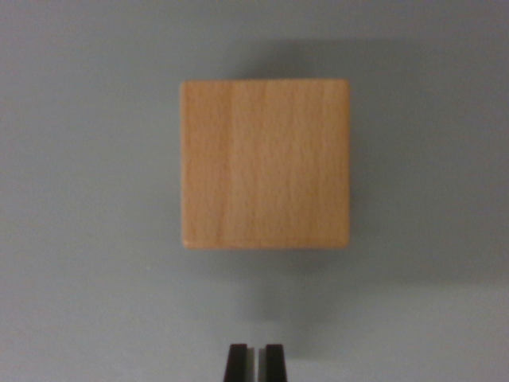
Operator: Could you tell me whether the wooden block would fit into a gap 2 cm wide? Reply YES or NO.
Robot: NO
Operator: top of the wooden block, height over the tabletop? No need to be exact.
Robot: 4 cm
